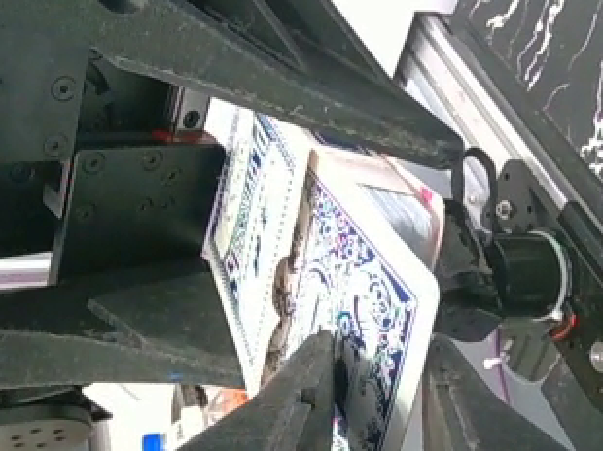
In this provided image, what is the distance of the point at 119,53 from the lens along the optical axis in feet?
0.541

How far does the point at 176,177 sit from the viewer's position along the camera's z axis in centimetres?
22.5

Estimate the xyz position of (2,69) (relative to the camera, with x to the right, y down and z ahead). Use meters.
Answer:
(-0.066, -0.035, 0.180)

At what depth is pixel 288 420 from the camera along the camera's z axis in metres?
0.097

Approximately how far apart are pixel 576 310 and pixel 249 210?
0.385 meters

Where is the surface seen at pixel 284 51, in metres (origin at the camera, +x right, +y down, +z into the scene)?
(-0.003, -0.040, 0.179)

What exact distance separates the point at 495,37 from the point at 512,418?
0.567 metres

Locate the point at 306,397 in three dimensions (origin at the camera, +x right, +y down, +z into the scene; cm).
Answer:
(0.1, 2.4, 10.7)

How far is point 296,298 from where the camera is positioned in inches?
6.52

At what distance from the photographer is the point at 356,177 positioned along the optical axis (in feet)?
0.487

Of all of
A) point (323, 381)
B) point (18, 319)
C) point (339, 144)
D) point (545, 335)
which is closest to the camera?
point (323, 381)

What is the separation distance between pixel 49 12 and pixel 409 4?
24.09 inches

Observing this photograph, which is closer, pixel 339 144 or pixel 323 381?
pixel 323 381

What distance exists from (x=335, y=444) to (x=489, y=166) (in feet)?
1.506

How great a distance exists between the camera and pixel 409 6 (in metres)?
0.730

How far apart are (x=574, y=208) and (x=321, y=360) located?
44.5 centimetres

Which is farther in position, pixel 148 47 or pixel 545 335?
pixel 545 335

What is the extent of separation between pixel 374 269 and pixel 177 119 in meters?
0.112

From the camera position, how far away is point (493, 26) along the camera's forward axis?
2.036 ft

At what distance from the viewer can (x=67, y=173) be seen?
207 mm

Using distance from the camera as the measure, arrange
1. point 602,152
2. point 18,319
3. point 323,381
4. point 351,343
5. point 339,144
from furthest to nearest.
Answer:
point 602,152 → point 18,319 → point 339,144 → point 351,343 → point 323,381

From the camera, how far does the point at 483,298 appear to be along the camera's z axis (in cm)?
47.8

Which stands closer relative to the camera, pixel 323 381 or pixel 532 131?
pixel 323 381
